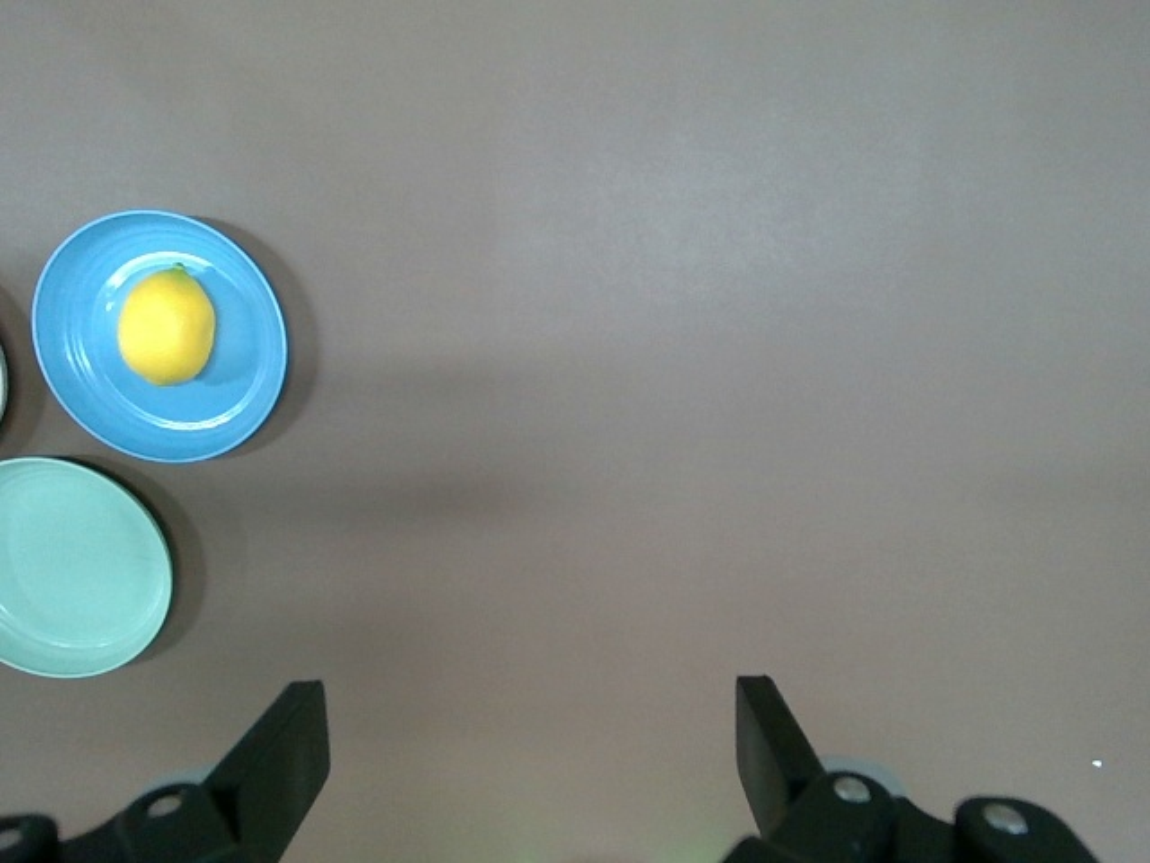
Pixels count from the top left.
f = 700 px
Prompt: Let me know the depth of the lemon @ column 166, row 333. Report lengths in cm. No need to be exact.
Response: around 51 centimeters

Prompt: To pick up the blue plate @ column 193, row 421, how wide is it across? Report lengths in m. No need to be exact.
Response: around 0.20 meters

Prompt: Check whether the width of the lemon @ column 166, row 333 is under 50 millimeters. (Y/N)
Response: N

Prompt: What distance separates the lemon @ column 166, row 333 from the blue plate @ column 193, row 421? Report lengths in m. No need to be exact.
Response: around 0.09 meters

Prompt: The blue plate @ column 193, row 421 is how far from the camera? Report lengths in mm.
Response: around 575 millimeters

